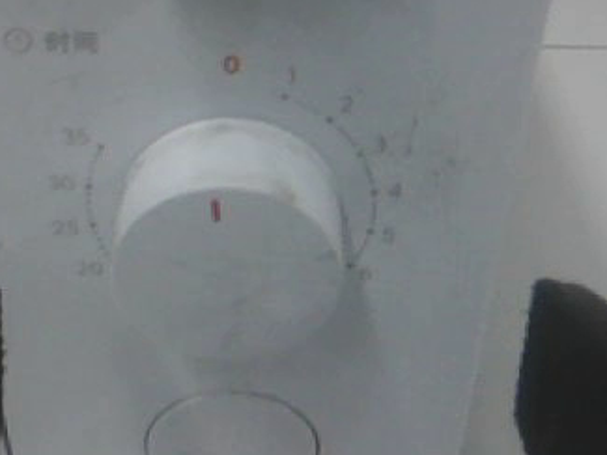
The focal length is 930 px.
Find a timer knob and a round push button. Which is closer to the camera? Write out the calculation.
Timer knob: pixel (223, 258), depth ≈ 14.8 cm
Round push button: pixel (234, 448), depth ≈ 19.4 cm
Depths: 14.8 < 19.4
Closer: timer knob
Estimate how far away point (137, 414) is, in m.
0.190
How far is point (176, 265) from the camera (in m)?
0.149
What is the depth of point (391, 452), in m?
0.196
